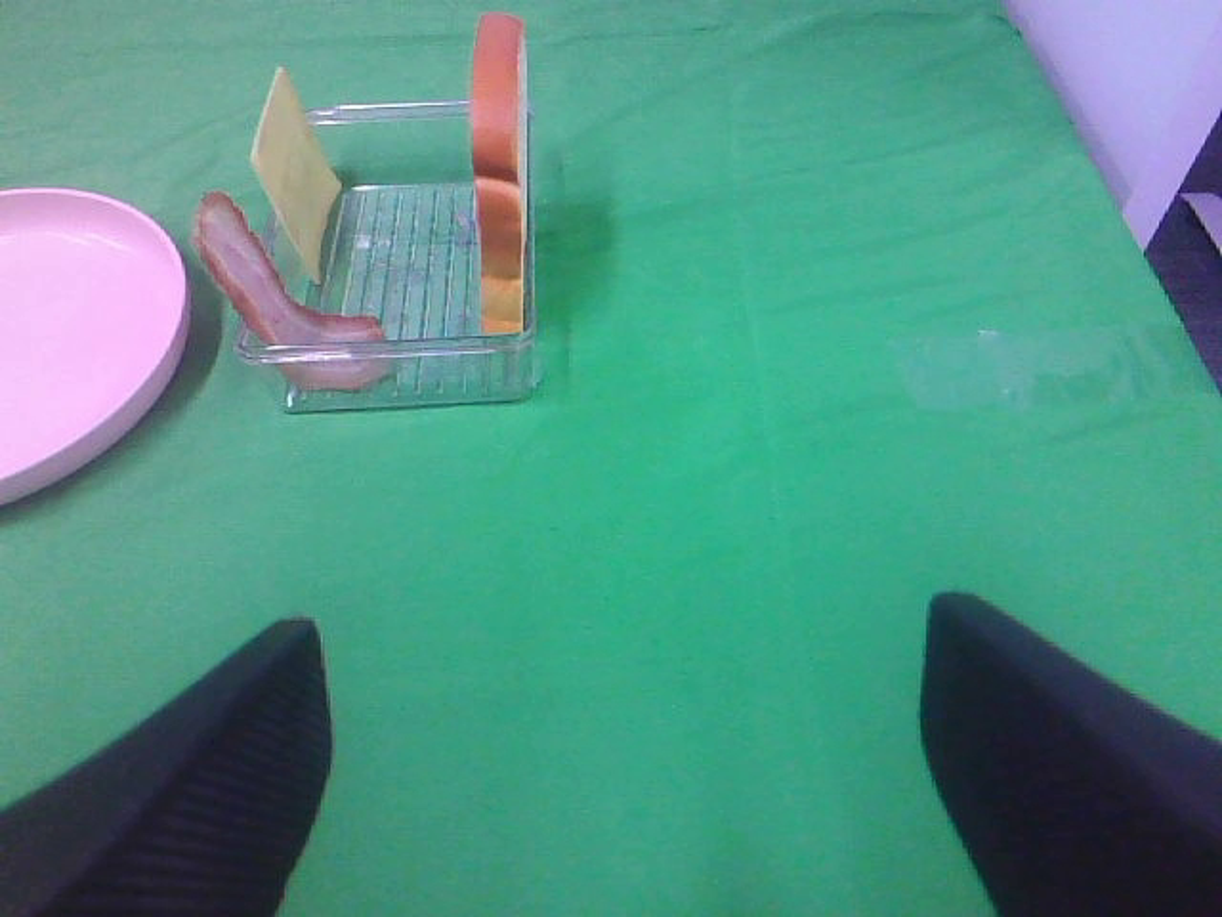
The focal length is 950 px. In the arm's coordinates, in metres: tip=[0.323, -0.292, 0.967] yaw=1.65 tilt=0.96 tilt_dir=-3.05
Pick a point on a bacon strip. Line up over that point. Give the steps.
Bacon strip: at (239, 266)
Spot straight below the gripper: below the image
Error right in the image: about -0.161 m
Error up in the image: about 0.257 m
Image right, in the arm's axes = (cos(yaw), sin(yaw)) = (cos(1.65), sin(1.65)) = (-0.079, 0.997)
Image up, in the arm's axes = (-sin(yaw), cos(yaw)) = (-0.997, -0.079)
Move = error right * image right + error up * image up = -0.161 * (-0.079, 0.997) + 0.257 * (-0.997, -0.079) = (-0.244, -0.181) m
Target = tip + move = (0.323, -0.292) + (-0.244, -0.181) = (0.079, -0.473) m
Distance to move = sqrt((-0.244)^2 + (-0.181)^2) = 0.304 m
Lined up before the move (within 0.02 m)? 0.304 >= 0.02, so no
